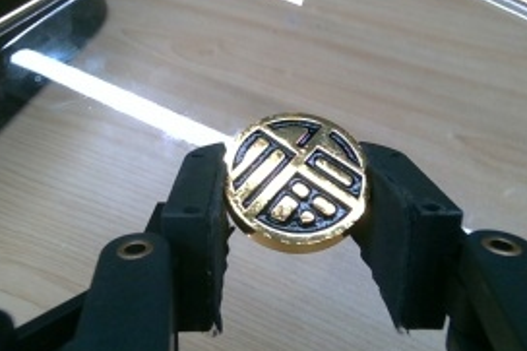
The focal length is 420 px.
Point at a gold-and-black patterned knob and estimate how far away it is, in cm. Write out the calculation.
Location: (297, 192)
Endpoints: (296, 115), (296, 251)
Size in the image = 251 - 115 = 136 px
Actual size: about 3.1 cm
Distance from the camera = focal length * actual size / size in the image = 420 * 3.1 / 136 = 9.6 cm
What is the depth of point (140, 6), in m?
0.30
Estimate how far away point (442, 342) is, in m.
0.17
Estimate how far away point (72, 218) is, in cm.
20.6
